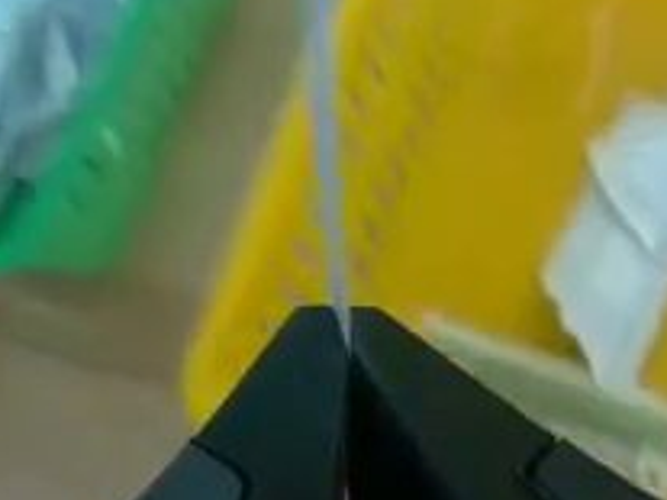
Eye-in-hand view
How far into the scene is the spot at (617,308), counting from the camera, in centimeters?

Looks like 20.2 cm.

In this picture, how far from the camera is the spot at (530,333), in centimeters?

Approximately 20.6 cm.

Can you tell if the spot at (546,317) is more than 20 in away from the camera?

no

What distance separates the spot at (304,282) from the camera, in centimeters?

Estimated at 17.6 cm.

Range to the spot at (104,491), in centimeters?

20.8 cm or so.

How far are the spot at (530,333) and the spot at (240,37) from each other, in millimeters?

Straight line: 92 mm.

